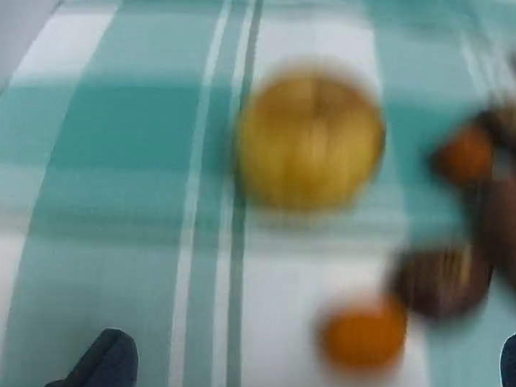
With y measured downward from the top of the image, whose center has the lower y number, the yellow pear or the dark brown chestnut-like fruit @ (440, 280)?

the yellow pear

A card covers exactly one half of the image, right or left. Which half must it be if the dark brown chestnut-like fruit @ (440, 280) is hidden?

right

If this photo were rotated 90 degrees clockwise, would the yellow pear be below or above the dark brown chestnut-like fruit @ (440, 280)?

above

